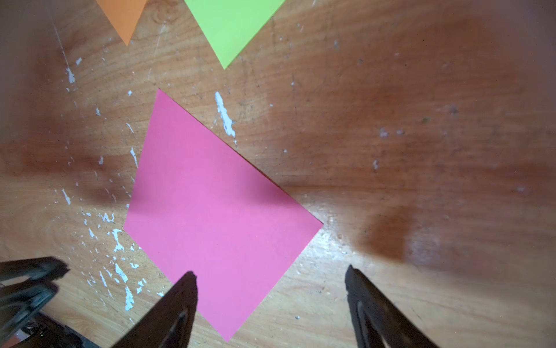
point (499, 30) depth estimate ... 7.2 centimeters
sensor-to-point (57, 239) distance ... 27.8 centimeters
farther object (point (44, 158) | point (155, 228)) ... point (44, 158)
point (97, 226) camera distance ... 22.4 centimeters
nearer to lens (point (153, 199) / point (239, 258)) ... point (239, 258)
